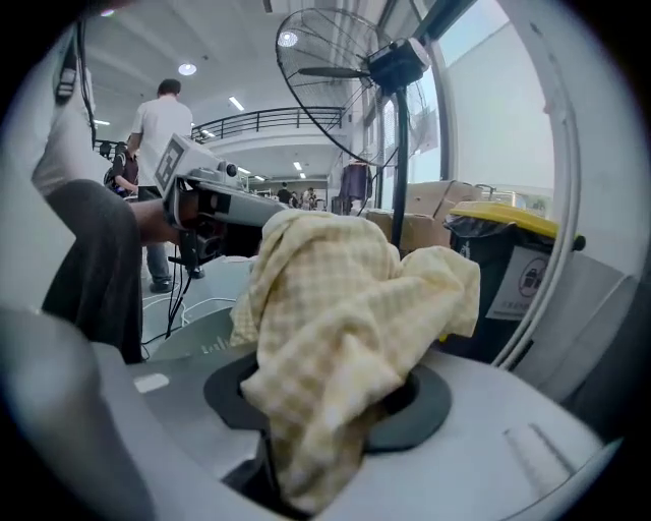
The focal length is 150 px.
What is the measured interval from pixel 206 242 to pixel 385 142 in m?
3.05

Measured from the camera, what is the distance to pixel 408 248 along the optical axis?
73.1cm

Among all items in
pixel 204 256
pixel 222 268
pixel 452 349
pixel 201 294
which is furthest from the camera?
pixel 222 268

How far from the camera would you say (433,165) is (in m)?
1.17

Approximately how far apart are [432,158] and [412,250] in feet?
4.03

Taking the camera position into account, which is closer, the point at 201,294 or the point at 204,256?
the point at 204,256

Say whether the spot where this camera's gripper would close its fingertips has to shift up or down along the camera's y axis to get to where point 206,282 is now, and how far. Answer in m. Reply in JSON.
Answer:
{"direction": "down", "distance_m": 0.079}

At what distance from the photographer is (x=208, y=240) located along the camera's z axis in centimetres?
15.3

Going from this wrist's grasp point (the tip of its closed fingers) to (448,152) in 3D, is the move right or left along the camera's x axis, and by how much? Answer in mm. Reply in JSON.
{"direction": "right", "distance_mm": 1034}

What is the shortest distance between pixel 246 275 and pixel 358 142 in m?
3.79

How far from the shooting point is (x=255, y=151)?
382.5 cm

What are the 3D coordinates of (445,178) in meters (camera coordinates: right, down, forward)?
(1.024, -0.744, 1.023)

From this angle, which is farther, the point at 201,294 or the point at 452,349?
the point at 201,294

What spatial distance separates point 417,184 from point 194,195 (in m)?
1.17

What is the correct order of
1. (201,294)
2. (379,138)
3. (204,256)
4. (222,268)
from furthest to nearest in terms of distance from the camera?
(379,138) > (222,268) > (201,294) > (204,256)

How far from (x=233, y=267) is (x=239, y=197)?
135.6 cm

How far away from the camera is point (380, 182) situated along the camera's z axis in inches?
92.02

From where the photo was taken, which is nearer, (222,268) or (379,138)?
(222,268)

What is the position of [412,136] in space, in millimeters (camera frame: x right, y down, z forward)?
(1032, -1533, 1374)

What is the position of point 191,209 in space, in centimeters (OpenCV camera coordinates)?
(-15.2, -6.3, 13.5)

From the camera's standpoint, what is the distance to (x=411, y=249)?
0.73 meters

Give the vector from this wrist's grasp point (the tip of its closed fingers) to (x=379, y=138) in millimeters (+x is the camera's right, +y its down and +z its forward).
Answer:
(962, -2294, 2086)

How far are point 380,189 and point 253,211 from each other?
9.103ft

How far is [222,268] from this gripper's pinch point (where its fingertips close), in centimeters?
145.8

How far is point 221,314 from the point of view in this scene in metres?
0.29

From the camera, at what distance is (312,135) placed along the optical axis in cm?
357.5

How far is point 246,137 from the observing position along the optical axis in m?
3.35
